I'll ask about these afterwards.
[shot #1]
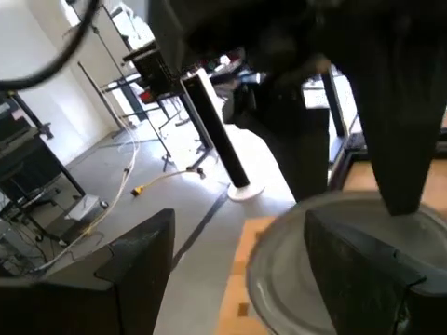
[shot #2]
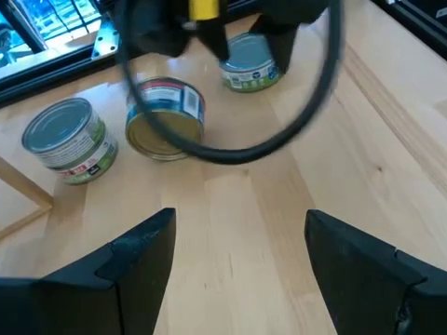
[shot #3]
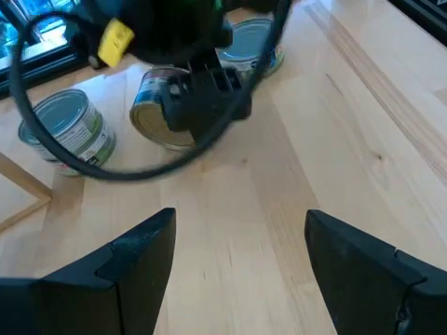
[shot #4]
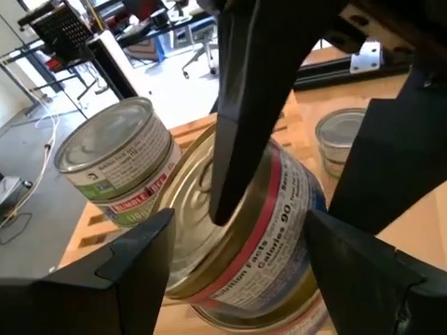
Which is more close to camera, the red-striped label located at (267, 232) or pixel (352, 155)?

the red-striped label located at (267, 232)

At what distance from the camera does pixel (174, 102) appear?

2.85 m

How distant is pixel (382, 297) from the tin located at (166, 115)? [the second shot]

0.24 m

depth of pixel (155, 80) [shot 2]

0.29 m

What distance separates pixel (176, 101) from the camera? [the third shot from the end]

0.28 m

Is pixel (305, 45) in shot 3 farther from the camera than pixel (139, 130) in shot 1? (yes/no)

no

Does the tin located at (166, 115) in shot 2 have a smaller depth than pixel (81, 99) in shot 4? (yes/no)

yes

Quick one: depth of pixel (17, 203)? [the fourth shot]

2.60 m

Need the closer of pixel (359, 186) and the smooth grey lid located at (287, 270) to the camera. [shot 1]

the smooth grey lid located at (287, 270)

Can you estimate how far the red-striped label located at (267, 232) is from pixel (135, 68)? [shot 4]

4.20 m

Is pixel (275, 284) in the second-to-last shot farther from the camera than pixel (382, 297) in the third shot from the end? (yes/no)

yes

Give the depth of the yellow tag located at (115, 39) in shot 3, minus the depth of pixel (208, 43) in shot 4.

-2.80 m

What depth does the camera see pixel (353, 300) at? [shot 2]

0.08 m

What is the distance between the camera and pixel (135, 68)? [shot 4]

3.91 m

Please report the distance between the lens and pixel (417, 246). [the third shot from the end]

0.22 m

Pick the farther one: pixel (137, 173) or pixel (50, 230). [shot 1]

pixel (137, 173)

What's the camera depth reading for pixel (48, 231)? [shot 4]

2.19 m

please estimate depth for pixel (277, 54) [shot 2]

0.25 m

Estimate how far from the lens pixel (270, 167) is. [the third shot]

0.29 m

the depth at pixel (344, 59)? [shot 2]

0.36 m

